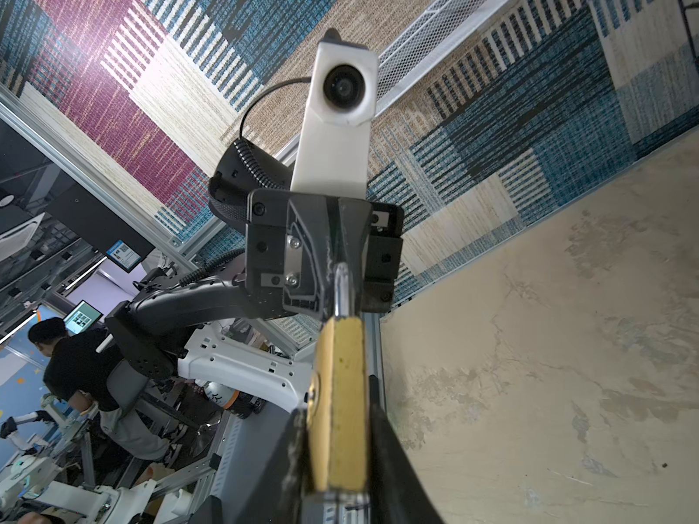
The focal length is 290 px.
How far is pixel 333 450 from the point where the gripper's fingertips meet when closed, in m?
0.03

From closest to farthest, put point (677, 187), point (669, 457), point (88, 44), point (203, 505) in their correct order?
point (669, 457)
point (677, 187)
point (88, 44)
point (203, 505)

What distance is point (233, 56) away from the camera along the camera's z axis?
1.639ft

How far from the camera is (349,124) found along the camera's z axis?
16.8 centimetres

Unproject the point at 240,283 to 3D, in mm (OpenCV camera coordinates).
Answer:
(-117, 21, 310)

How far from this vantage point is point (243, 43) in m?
0.49

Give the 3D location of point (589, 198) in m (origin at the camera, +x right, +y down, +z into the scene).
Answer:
(0.419, -0.105, 0.533)

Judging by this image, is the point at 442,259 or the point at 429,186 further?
the point at 442,259

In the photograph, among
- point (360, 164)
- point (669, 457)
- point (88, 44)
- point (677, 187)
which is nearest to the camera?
point (360, 164)

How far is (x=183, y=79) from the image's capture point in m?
0.52

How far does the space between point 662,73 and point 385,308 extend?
664 millimetres

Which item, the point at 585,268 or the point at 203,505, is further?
the point at 203,505

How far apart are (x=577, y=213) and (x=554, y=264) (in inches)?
4.37

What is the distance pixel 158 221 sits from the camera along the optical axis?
0.66m

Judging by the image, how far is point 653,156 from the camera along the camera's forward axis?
50.4cm

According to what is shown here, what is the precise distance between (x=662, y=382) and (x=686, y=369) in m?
0.02

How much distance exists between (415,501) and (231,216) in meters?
0.25

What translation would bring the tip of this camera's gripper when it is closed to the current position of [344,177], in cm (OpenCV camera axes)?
(0.1, -9.7, 8.4)

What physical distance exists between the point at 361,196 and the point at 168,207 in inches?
24.63

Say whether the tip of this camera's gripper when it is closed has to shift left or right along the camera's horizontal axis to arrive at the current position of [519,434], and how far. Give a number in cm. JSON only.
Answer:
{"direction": "right", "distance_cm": 21.3}

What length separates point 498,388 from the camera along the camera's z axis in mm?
425

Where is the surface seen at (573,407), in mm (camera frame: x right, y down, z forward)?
(260, 158, 357)

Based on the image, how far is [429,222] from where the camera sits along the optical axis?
659 millimetres

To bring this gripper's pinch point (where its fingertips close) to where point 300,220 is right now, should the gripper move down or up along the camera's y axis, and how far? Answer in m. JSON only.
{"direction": "up", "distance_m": 0.070}

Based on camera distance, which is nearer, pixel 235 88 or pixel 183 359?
pixel 183 359

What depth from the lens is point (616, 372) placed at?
352 mm

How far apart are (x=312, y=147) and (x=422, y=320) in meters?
0.50
